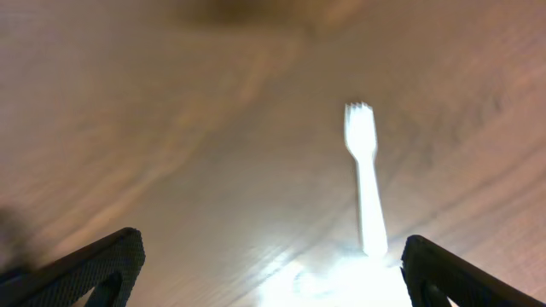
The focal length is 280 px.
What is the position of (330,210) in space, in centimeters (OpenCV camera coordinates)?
(6.5, 6.2, 29.9)

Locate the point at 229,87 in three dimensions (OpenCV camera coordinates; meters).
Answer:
(-0.043, -0.069, 0.295)

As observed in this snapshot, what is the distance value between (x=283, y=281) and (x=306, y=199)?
0.321 ft

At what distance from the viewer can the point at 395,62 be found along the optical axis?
27.9 cm

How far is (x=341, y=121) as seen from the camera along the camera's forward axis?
0.948ft

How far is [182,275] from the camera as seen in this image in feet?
1.048

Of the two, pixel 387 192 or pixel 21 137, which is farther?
pixel 21 137

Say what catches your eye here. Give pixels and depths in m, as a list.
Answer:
- white fork [367, 182]: 0.292 m

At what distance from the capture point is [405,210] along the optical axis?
0.957ft

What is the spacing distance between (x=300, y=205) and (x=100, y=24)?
0.967 feet

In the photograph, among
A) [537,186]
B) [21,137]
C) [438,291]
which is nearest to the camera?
[438,291]

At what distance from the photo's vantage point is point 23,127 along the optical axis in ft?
1.041

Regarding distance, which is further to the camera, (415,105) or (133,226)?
(133,226)

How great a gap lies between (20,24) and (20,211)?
21.5 centimetres

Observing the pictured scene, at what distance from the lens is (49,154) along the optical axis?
0.318 m

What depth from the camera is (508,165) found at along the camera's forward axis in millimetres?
279

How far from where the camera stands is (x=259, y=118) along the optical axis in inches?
11.63

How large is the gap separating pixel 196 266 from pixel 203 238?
35 mm
